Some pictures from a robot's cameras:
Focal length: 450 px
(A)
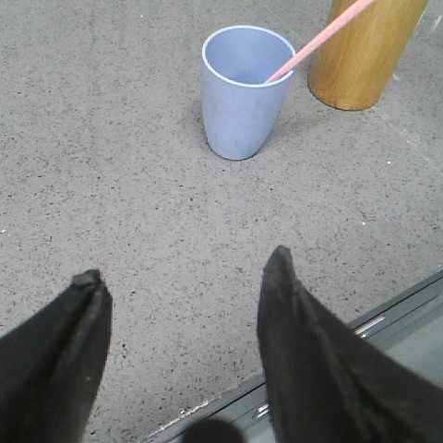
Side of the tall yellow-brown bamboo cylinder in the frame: right.
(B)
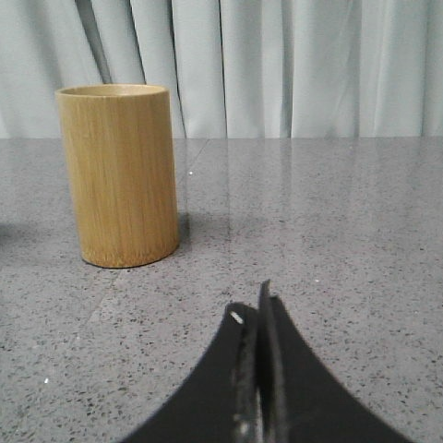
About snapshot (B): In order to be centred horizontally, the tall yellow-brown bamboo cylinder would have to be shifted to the right.
